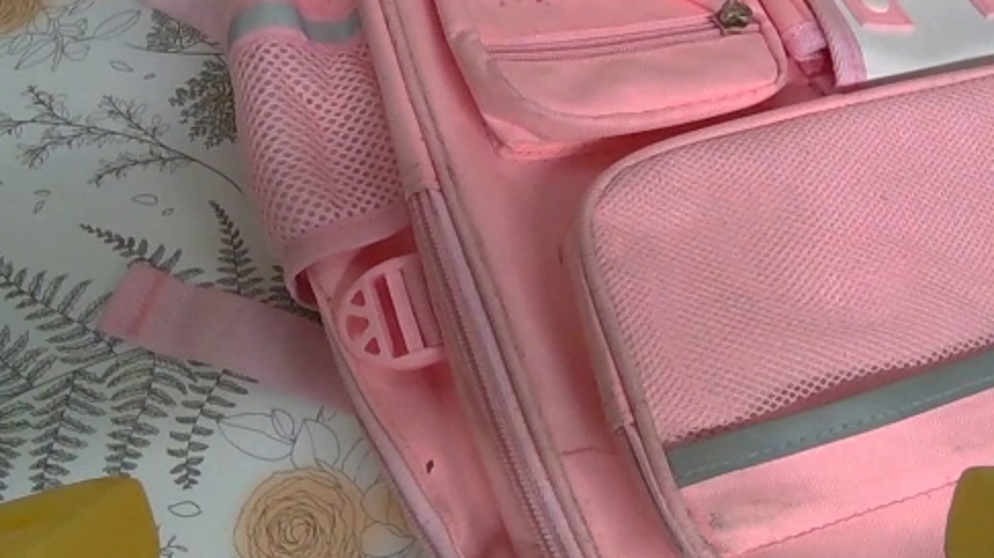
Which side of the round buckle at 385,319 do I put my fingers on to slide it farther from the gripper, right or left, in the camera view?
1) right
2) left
1)
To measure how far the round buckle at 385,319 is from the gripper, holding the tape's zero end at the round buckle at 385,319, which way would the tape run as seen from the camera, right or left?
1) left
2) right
2)
